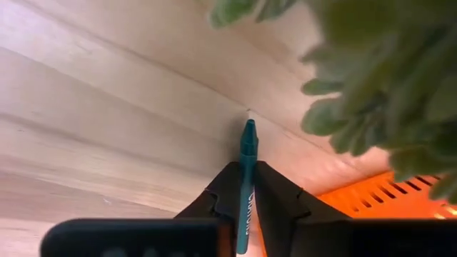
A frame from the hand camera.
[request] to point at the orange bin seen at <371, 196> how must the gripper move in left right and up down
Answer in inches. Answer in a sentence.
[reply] Getting the TCP in line with the orange bin seen at <371, 196> takes 2.6 inches right and 0.8 inches down.
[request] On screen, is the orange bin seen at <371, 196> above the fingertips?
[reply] No.
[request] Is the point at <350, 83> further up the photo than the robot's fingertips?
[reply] Yes.
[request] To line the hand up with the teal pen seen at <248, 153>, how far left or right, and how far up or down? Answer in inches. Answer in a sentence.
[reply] To line the gripper up with the teal pen seen at <248, 153>, it should move 0.1 inches left and 0.5 inches up.
